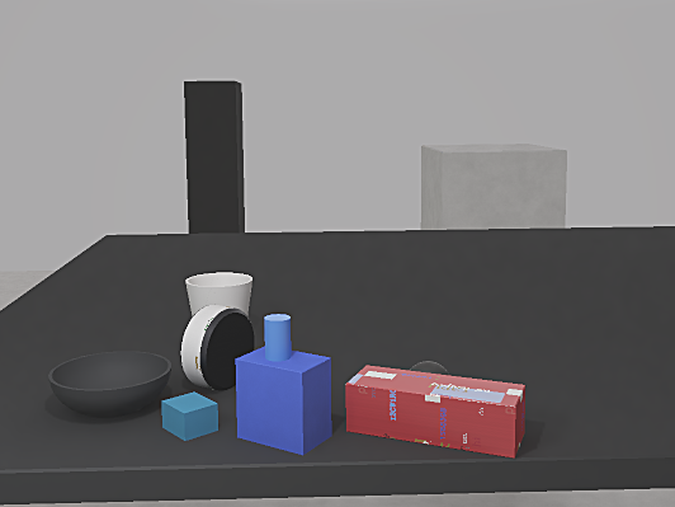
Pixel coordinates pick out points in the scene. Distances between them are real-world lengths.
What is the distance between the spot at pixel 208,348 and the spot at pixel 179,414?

3.9 inches

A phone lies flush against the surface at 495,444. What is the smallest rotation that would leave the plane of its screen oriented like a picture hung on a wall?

0 deg

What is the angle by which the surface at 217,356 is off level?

90 deg

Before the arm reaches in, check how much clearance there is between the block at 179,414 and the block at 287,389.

1.0 inches

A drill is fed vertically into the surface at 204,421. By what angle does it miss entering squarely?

90 deg

